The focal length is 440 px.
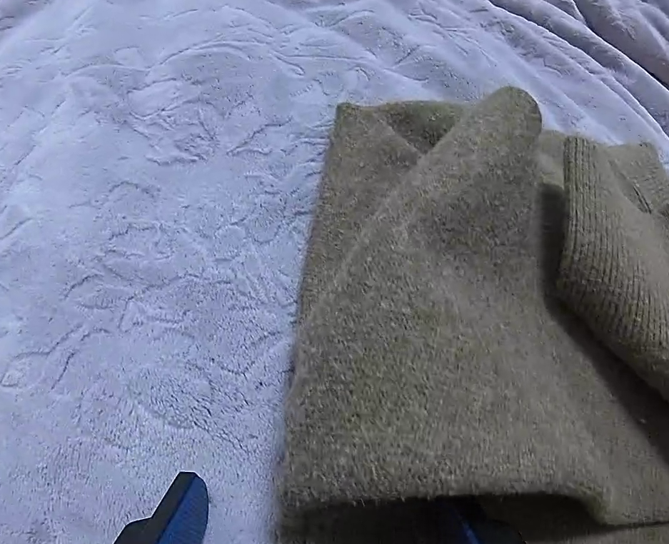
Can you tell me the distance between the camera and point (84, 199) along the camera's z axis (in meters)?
0.141

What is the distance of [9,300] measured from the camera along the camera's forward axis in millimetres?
116

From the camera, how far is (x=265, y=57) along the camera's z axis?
7.79 inches

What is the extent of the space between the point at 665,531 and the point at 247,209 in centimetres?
17.6

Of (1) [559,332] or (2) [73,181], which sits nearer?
(1) [559,332]

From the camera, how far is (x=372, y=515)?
0.307ft

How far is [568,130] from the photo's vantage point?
20.2cm

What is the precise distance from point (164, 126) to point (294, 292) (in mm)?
93

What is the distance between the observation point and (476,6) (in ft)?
0.933

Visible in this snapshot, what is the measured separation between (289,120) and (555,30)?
10.59 inches

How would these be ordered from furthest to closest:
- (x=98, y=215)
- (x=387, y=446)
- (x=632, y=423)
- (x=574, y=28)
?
(x=574, y=28) → (x=98, y=215) → (x=632, y=423) → (x=387, y=446)

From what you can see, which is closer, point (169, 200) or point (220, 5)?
point (169, 200)

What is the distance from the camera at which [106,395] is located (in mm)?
106

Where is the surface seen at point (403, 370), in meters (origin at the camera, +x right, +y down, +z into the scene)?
(0.014, 0.020, 0.088)

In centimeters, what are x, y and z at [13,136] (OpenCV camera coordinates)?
(-14.2, -7.0, 15.6)

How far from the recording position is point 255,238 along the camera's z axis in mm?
141

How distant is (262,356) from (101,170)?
9.8 cm

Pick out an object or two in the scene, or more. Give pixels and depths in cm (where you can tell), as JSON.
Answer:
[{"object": "olive-brown knit sweater", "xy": [459, 335]}, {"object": "ribbed cuff", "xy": [652, 306], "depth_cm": 11.0}, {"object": "lavender bed cover", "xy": [30, 235], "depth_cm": 13.0}]
